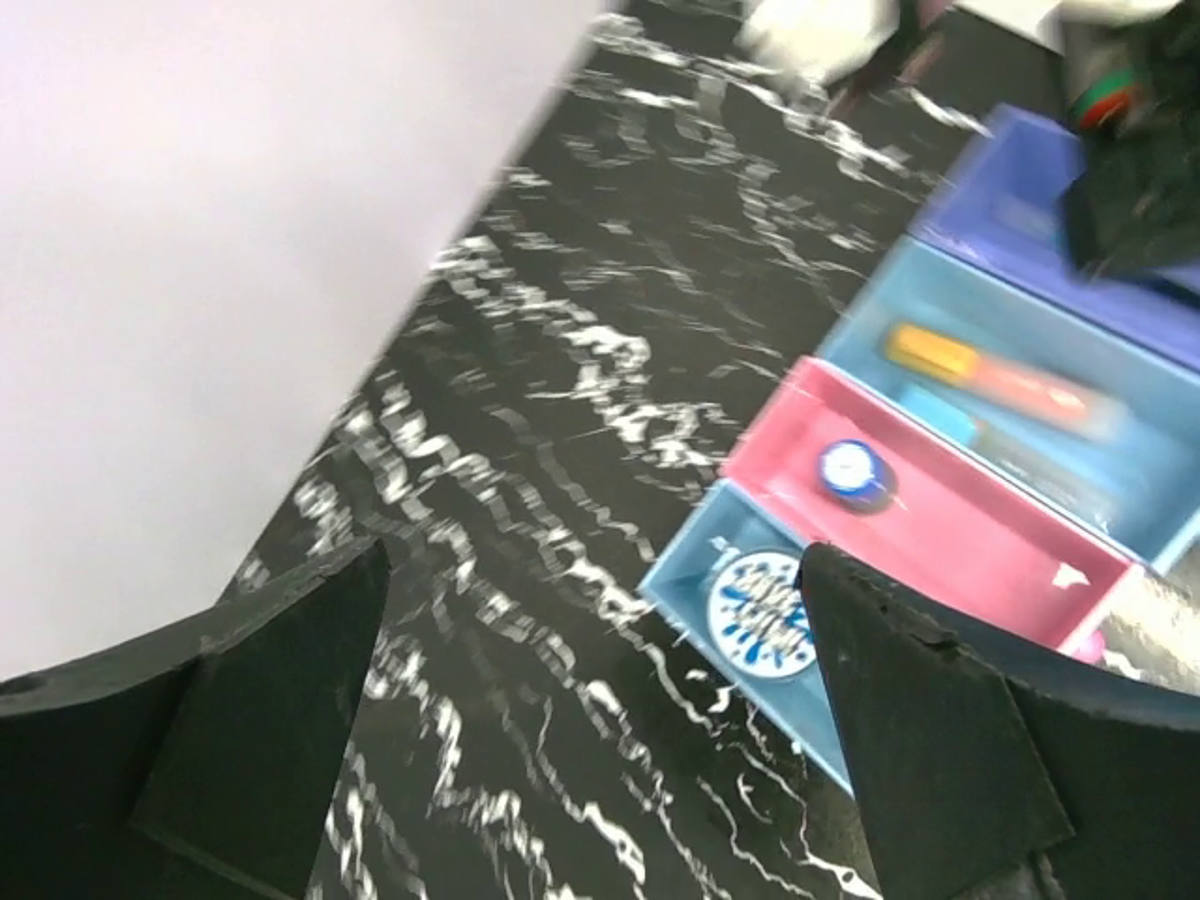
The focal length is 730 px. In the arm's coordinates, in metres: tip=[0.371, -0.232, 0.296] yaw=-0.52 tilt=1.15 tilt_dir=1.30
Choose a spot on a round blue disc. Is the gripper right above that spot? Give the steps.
Round blue disc: at (765, 608)
Where the gripper would land: (849, 599)
Gap right in the image ≈ -0.026 m
Gap up in the image ≈ -0.007 m
Image right, in the arm's axes = (cos(yaw), sin(yaw)) = (cos(-0.52), sin(-0.52)) = (0.868, -0.497)
Image up, in the arm's axes = (-sin(yaw), cos(yaw)) = (0.497, 0.868)
Move = gap right * image right + gap up * image up = -0.026 * (0.868, -0.497) + (-0.007) * (0.497, 0.868) = (-0.026, 0.007) m
Target = tip + move = (0.371, -0.232) + (-0.026, 0.007) = (0.345, -0.225) m
Distance to move = sqrt((-0.026)^2 + 0.007^2) = 0.027 m
Lined up (within 0.02 m)? 0.027 >= 0.02, so no
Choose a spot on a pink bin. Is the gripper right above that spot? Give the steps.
Pink bin: at (977, 533)
Where the gripper would land: (849, 599)
Gap right in the image ≈ 0.066 m
Gap up in the image ≈ 0.033 m
Image right, in the arm's axes = (cos(yaw), sin(yaw)) = (cos(-0.52), sin(-0.52)) = (0.868, -0.497)
Image up, in the arm's axes = (-sin(yaw), cos(yaw)) = (0.497, 0.868)
Move = gap right * image right + gap up * image up = 0.066 * (0.868, -0.497) + 0.033 * (0.497, 0.868) = (0.074, -0.004) m
Target = tip + move = (0.371, -0.232) + (0.074, -0.004) = (0.445, -0.236) m
Distance to move = sqrt(0.074^2 + (-0.004)^2) = 0.074 m
Lined up (within 0.02 m)? 0.074 >= 0.02, so no
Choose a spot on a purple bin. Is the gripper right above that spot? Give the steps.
Purple bin: at (1024, 188)
Where the gripper would land: (849, 599)
Gap right in the image ≈ 0.106 m
Gap up in the image ≈ 0.214 m
Image right, in the arm's axes = (cos(yaw), sin(yaw)) = (cos(-0.52), sin(-0.52)) = (0.868, -0.497)
Image up, in the arm's axes = (-sin(yaw), cos(yaw)) = (0.497, 0.868)
Move = gap right * image right + gap up * image up = 0.106 * (0.868, -0.497) + 0.214 * (0.497, 0.868) = (0.198, 0.133) m
Target = tip + move = (0.371, -0.232) + (0.198, 0.133) = (0.569, -0.099) m
Distance to move = sqrt(0.198^2 + 0.133^2) = 0.239 m
Lined up (within 0.02 m)? 0.239 >= 0.02, so no
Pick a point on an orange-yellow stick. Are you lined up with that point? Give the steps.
Orange-yellow stick: at (977, 368)
Where the gripper would land: (849, 599)
Gap right in the image ≈ 0.074 m
Gap up in the image ≈ 0.117 m
Image right, in the arm's axes = (cos(yaw), sin(yaw)) = (cos(-0.52), sin(-0.52)) = (0.868, -0.497)
Image up, in the arm's axes = (-sin(yaw), cos(yaw)) = (0.497, 0.868)
Move = gap right * image right + gap up * image up = 0.074 * (0.868, -0.497) + 0.117 * (0.497, 0.868) = (0.122, 0.065) m
Target = tip + move = (0.371, -0.232) + (0.122, 0.065) = (0.493, -0.167) m
Distance to move = sqrt(0.122^2 + 0.065^2) = 0.138 m
Lined up (within 0.02 m)? 0.138 >= 0.02, so no
